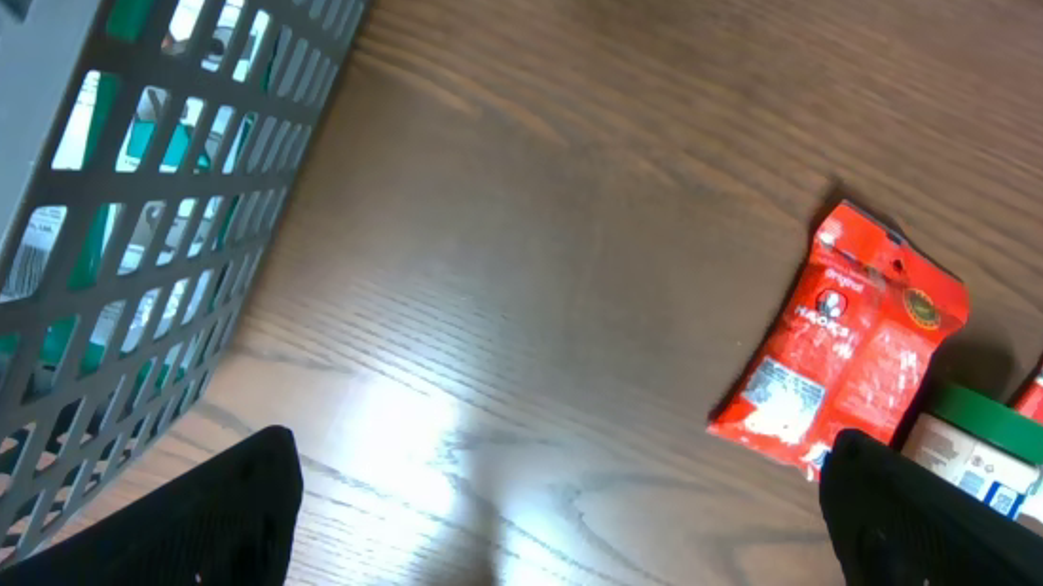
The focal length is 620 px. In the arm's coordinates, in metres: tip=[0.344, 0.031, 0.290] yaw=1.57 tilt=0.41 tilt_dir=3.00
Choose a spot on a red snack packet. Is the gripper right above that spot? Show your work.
Red snack packet: pixel (878, 304)
Spot straight below the gripper: (525, 273)
Error right in the image ≈ 0.215 m
Error up in the image ≈ -0.014 m
Image right, in the arm's axes = (cos(yaw), sin(yaw)) = (cos(1.57), sin(1.57)) = (0.001, 1.000)
Image up, in the arm's axes = (-sin(yaw), cos(yaw)) = (-1.000, 0.001)
Move = error right × image right + error up × image up = 0.215 × (0.001, 1.000) + (-0.014) × (-1.000, 0.001) = (0.014, 0.215) m
New position = tip + move = (0.344, 0.031) + (0.014, 0.215) = (0.358, 0.246) m
Distance to move = √(0.014² + 0.215²) = 0.215 m
Lined up (within 0.02 m)? 0.215 ≥ 0.02, so no
